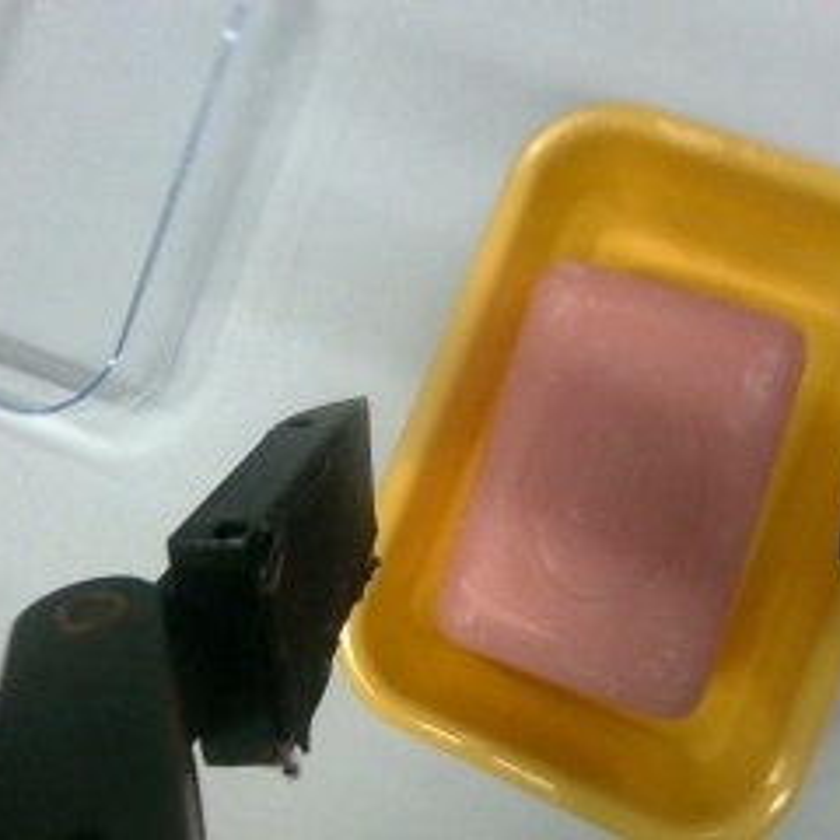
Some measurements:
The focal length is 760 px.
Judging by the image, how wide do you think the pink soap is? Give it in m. Around 0.049m across.
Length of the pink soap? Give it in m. It's 0.076m long.
